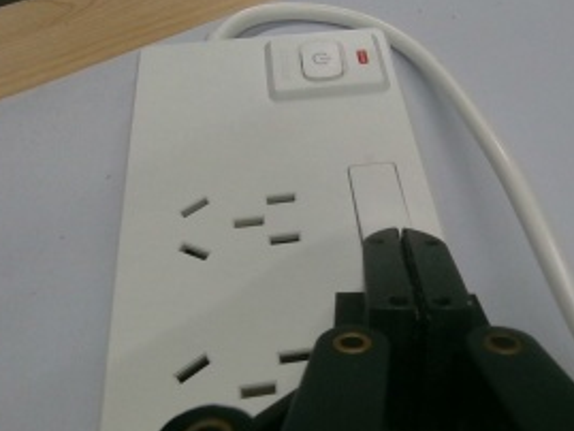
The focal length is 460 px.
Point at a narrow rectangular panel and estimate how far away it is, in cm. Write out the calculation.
Location: (376, 188)
Edge pixels: (355, 202), (401, 192)
Span in pixels = sqrt((401 - 355)^2 + (202 - 192)^2) = 47 px
Physical span ≈ 1.3 cm
Distance = focal length * physical span / span in pixels = 460 * 1.3 / 47 = 12.7 cm
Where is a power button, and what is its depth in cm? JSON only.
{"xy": [325, 60], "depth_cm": 15.1}
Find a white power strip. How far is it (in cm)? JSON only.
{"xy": [220, 265], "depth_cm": 11.6}
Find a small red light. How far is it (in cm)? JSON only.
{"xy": [361, 58], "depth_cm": 15.3}
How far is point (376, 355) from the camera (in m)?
0.068
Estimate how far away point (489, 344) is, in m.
0.072
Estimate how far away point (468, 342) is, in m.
0.072
